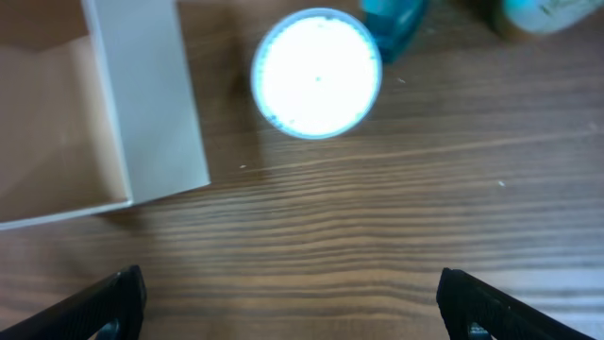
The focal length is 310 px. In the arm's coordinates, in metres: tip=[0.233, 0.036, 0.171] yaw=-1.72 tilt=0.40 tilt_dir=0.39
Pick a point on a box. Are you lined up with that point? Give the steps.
Box: pixel (101, 146)
Going straight down, the gripper lands at: (344, 191)
Error right in the picture ≈ -0.265 m
Error up in the picture ≈ 0.037 m
Picture right, in the arm's axes = (cos(yaw), sin(yaw)) = (cos(-1.72), sin(-1.72)) = (-0.149, -0.989)
Picture up, in the arm's axes = (-sin(yaw), cos(yaw)) = (0.989, -0.149)
Move = error right * picture right + error up * picture up = -0.265 * (-0.149, -0.989) + 0.037 * (0.989, -0.149) = (0.076, 0.257) m
Target = tip + move = (0.233, 0.036) + (0.076, 0.257) = (0.309, 0.293) m
Distance to move = sqrt(0.076^2 + 0.257^2) = 0.268 m
Lined up (within 0.02 m)? 0.268 >= 0.02, so no
